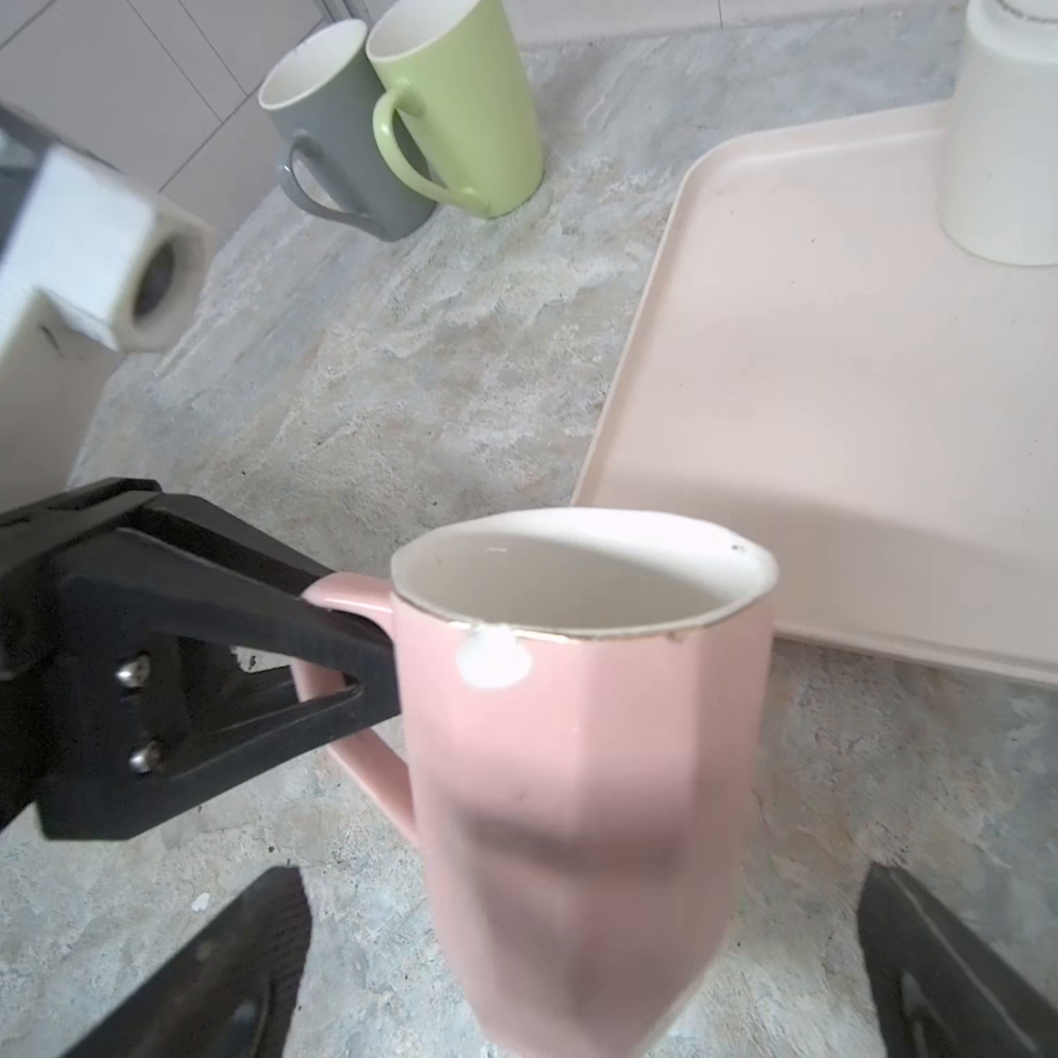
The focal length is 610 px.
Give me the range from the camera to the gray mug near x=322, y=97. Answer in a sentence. The depth of the gray mug near x=322, y=97 is 14.9 in.
